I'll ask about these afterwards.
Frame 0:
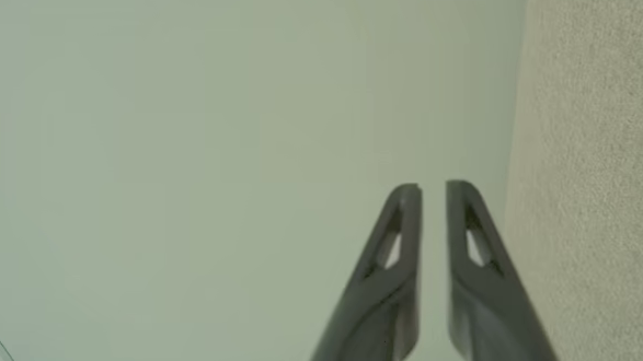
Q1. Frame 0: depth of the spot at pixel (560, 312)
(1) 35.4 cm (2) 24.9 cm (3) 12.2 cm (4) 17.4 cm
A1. (1)

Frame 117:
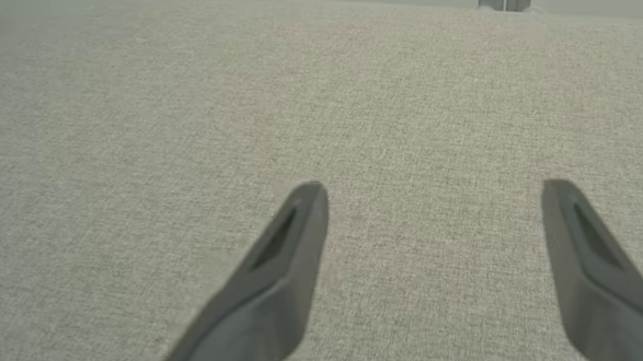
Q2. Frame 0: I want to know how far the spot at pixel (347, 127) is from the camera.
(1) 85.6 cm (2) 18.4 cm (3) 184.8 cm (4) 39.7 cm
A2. (1)

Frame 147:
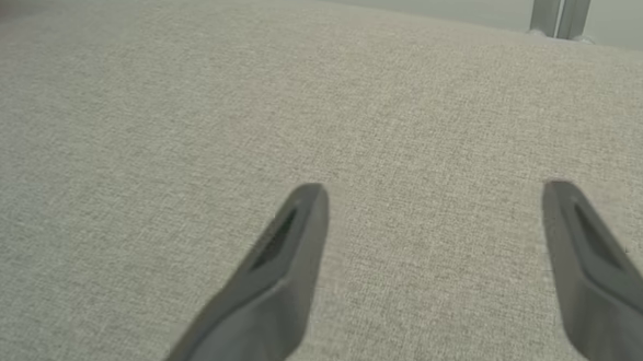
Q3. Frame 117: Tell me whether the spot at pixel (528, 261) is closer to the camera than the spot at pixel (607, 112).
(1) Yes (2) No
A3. (1)

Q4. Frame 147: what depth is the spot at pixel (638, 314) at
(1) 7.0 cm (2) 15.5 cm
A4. (1)

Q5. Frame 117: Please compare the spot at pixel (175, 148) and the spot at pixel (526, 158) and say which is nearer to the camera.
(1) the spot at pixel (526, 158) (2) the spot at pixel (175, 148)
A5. (1)

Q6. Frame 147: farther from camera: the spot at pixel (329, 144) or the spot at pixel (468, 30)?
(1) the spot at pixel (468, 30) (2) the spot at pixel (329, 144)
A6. (1)

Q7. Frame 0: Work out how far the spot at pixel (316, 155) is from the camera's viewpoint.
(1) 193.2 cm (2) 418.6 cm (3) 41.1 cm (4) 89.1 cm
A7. (4)

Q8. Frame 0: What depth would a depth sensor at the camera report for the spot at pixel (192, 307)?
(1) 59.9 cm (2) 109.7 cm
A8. (2)

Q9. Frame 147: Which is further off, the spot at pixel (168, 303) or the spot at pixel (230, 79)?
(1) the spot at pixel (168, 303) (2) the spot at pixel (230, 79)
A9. (2)

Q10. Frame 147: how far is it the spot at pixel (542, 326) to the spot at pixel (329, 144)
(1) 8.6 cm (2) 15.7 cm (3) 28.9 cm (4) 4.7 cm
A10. (2)

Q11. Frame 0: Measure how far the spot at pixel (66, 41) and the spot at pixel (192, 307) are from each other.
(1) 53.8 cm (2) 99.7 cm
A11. (1)

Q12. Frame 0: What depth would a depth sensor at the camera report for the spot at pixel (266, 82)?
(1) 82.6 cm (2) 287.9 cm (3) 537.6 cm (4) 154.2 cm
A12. (1)

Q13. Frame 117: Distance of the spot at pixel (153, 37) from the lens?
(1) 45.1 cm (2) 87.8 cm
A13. (1)

